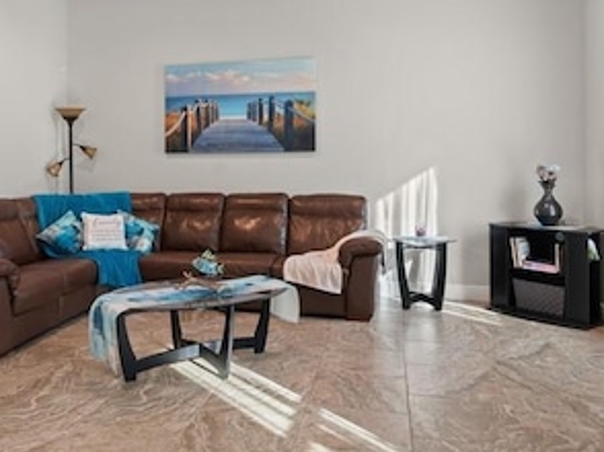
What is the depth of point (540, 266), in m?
4.723
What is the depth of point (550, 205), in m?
4.826
